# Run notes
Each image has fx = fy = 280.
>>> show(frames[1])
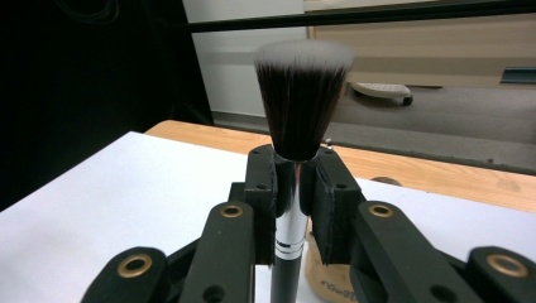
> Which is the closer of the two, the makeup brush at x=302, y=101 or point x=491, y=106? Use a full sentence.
Comparing how far the makeup brush at x=302, y=101 and point x=491, y=106 are from the camera, the nearer is the makeup brush at x=302, y=101.
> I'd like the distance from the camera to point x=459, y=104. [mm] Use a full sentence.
Relative to the camera, point x=459, y=104 sits at a depth of 1691 mm.
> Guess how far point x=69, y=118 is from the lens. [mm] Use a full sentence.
Relative to the camera, point x=69, y=118 sits at a depth of 1187 mm.
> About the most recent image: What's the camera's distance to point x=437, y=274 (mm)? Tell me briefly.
The camera is separated from point x=437, y=274 by 49 mm.
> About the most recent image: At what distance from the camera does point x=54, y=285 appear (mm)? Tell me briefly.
The distance from the camera to point x=54, y=285 is 318 mm.
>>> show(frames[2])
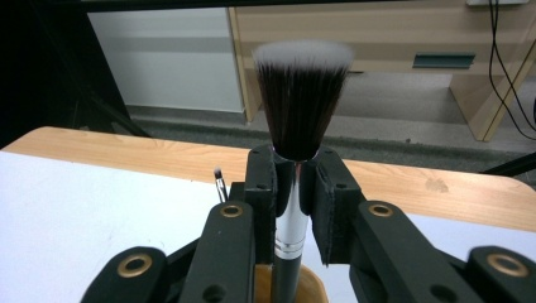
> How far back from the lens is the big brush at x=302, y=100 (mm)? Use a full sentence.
Relative to the camera, the big brush at x=302, y=100 sits at a depth of 78 mm.
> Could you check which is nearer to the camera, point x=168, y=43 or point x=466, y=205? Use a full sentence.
Of point x=466, y=205 and point x=168, y=43, the one nearer the lens is point x=466, y=205.
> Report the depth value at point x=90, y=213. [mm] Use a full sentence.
Seen from the camera, point x=90, y=213 lies at a depth of 319 mm.
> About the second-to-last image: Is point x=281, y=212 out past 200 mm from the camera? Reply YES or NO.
NO.
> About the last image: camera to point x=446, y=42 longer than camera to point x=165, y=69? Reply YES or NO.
NO.
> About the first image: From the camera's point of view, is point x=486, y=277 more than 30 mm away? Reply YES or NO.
YES.
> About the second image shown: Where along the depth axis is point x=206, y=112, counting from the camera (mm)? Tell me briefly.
Point x=206, y=112 sits 1600 mm from the camera.
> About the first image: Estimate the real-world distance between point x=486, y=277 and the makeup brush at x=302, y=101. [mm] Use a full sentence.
The makeup brush at x=302, y=101 lies at a distance from point x=486, y=277 of about 56 mm.
